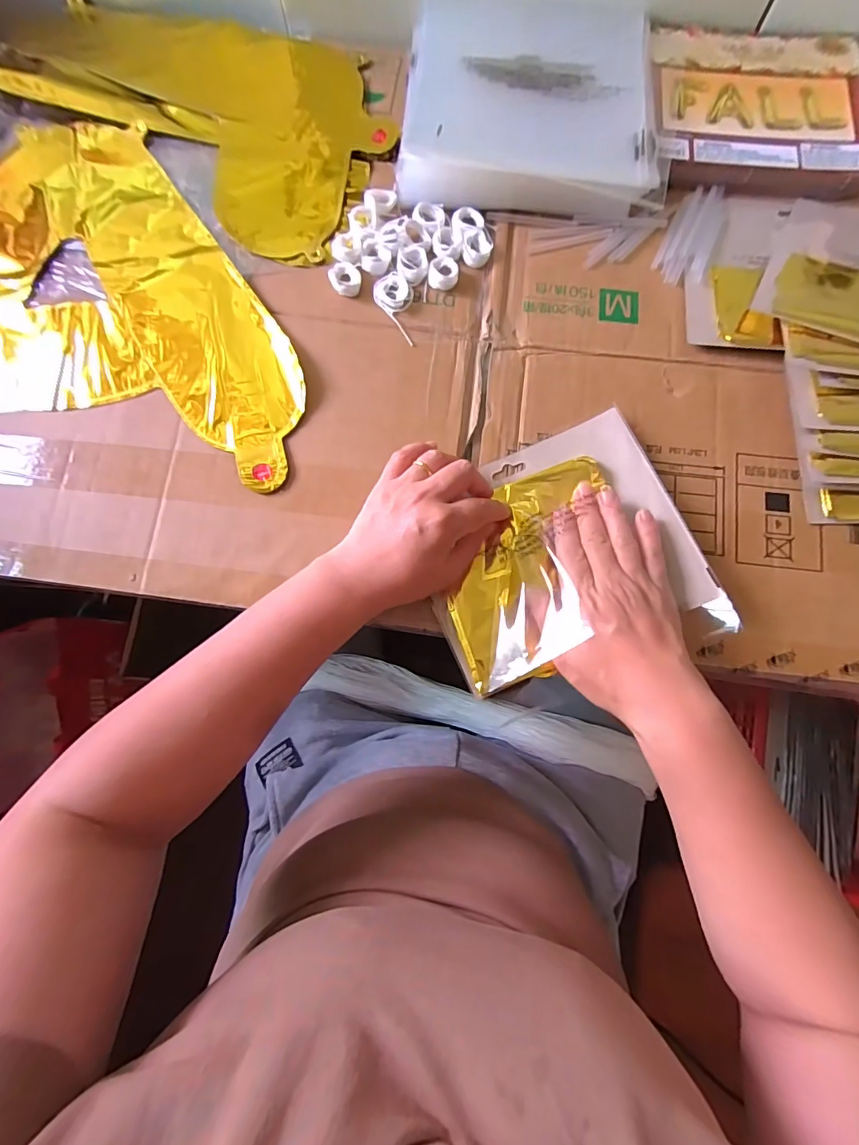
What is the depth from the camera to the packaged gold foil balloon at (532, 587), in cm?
34.5
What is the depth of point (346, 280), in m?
0.390
